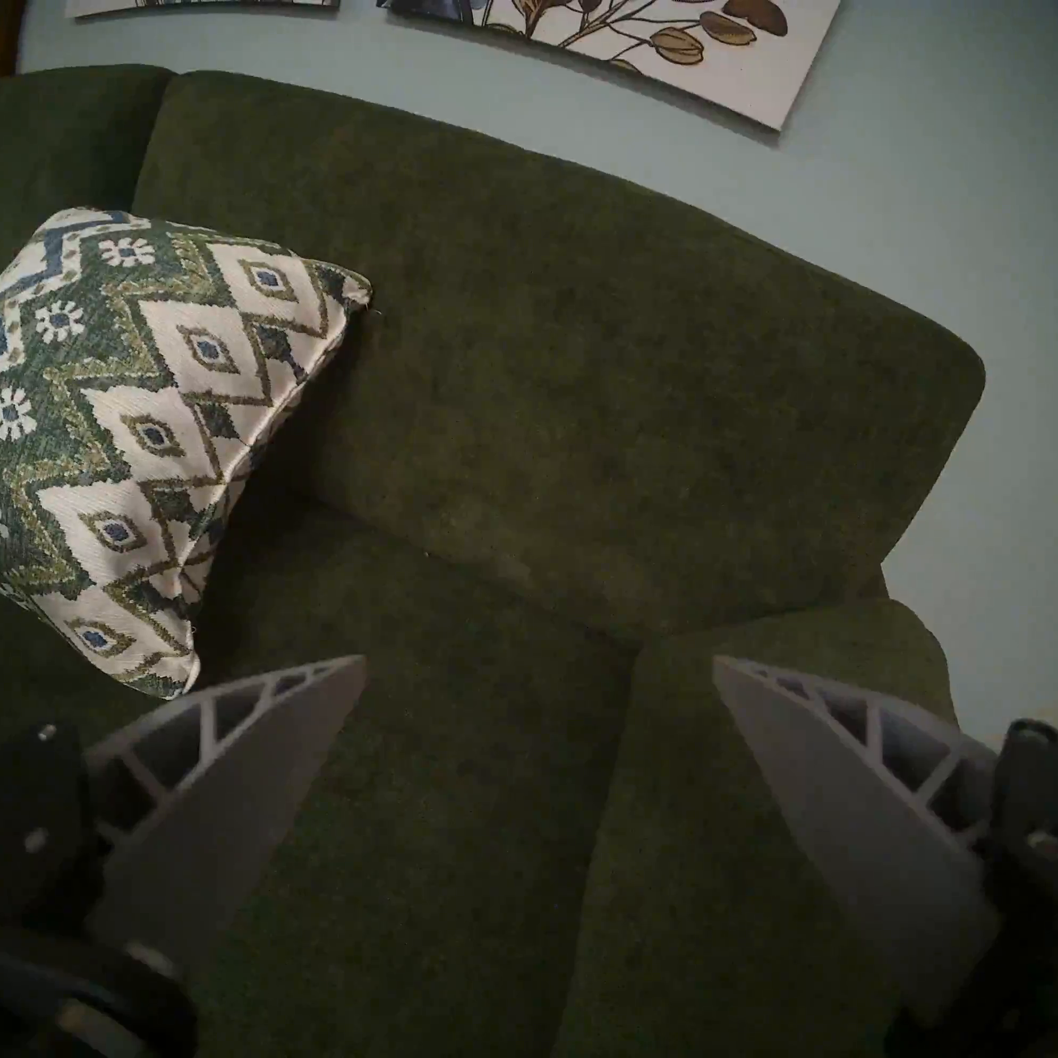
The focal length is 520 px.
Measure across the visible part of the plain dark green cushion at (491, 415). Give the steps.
Physical span ≈ 43.4 cm
Edges: (429, 550), (604, 175)
Span in the image = √((604 - 429)² + (550 - 175)²) = 414 px
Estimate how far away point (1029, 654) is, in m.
0.969
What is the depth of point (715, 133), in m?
0.638
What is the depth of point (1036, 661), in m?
0.973
